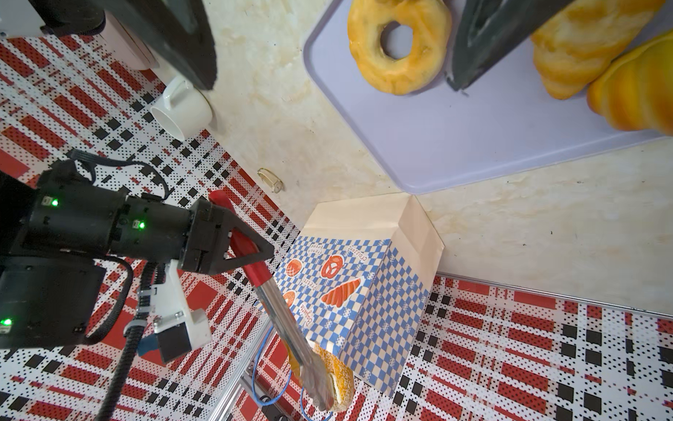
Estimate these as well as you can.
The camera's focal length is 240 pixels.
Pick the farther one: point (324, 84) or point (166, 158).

I'd go with point (166, 158).

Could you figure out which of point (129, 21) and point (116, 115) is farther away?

Probably point (116, 115).

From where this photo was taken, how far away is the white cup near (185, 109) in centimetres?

About 51.0 cm from the camera.

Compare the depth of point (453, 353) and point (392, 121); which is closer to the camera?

Point (392, 121) is closer.

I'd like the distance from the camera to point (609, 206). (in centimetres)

That's 28.7 cm.

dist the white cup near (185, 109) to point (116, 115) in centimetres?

That's roughly 22.6 cm.

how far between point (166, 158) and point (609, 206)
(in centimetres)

I'd say 86.0 cm.

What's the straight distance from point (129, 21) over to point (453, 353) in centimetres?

About 64.9 cm, straight-line.

